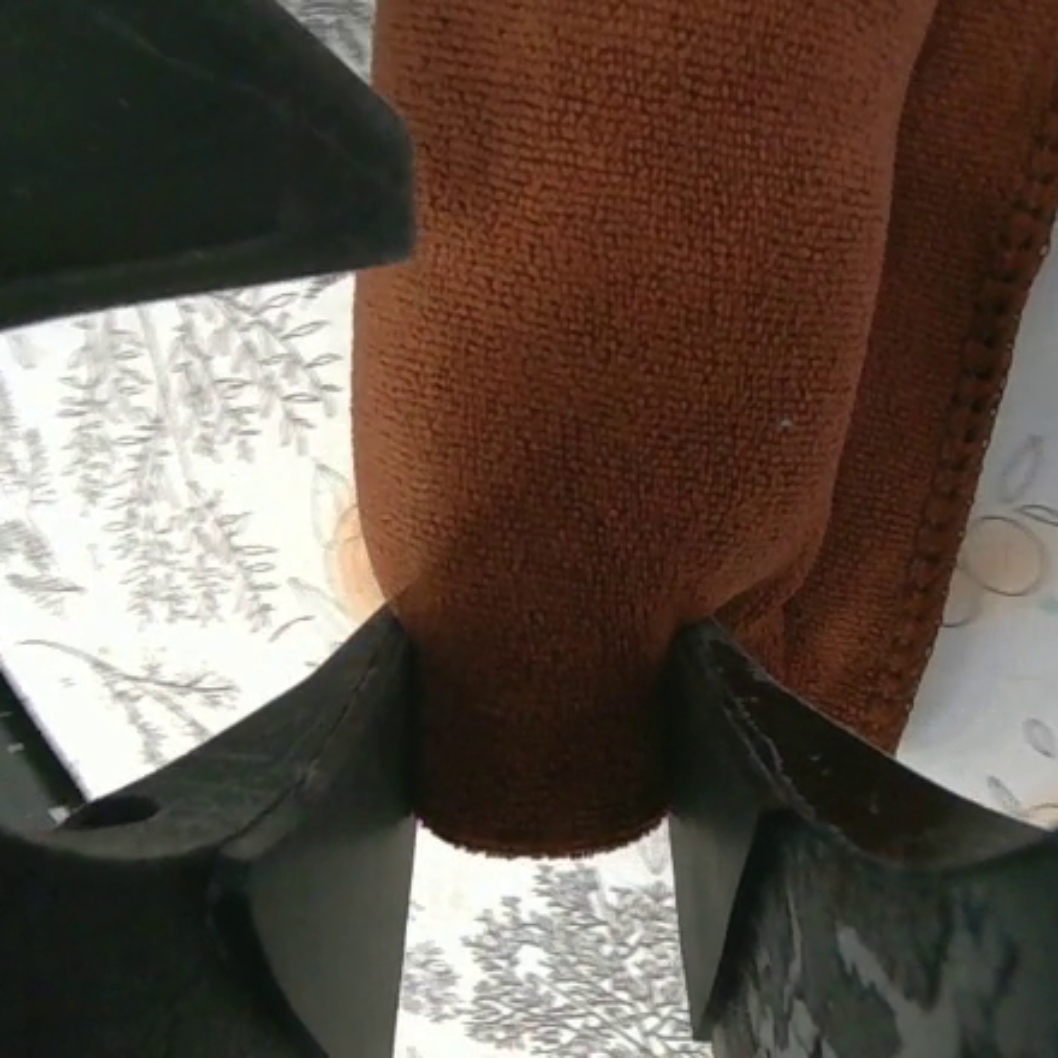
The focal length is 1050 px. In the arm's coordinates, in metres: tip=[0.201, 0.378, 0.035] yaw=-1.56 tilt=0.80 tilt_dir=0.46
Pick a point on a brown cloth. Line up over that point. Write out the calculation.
Brown cloth: at (741, 102)
Where the gripper would land: (623, 563)
Error right in the picture ≈ 0.033 m
Error up in the picture ≈ 0.064 m
Picture right, in the arm's axes = (cos(yaw), sin(yaw)) = (cos(-1.56), sin(-1.56)) = (0.011, -1.000)
Picture up, in the arm's axes = (-sin(yaw), cos(yaw)) = (1.000, 0.011)
Move = error right × picture right + error up × picture up = 0.033 × (0.011, -1.000) + 0.064 × (1.000, 0.011) = (0.064, -0.032) m
Goal = tip + move = (0.201, 0.378) + (0.064, -0.032) = (0.265, 0.346) m
Distance to move = √(0.064² + (-0.032)²) = 0.072 m
Lined up before moving (within 0.02 m)? 0.072 ≥ 0.02, so no
